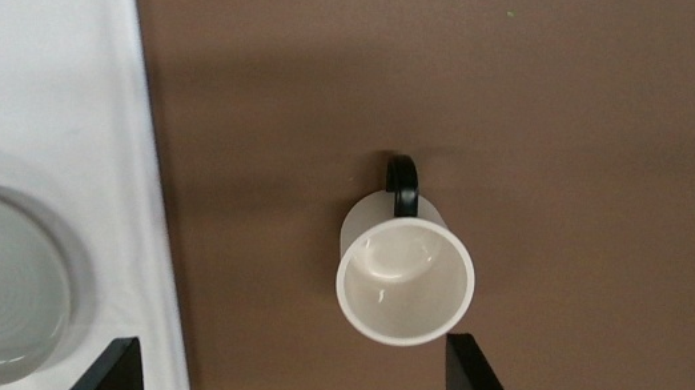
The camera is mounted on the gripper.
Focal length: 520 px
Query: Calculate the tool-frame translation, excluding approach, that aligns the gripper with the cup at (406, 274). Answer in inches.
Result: right by 3.2 inches; down by 2.9 inches
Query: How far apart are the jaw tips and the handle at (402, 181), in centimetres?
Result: approximately 21.4 centimetres
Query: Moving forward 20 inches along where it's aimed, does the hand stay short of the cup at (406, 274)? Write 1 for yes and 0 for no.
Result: 0
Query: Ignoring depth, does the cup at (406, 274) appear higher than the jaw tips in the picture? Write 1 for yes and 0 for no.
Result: 1
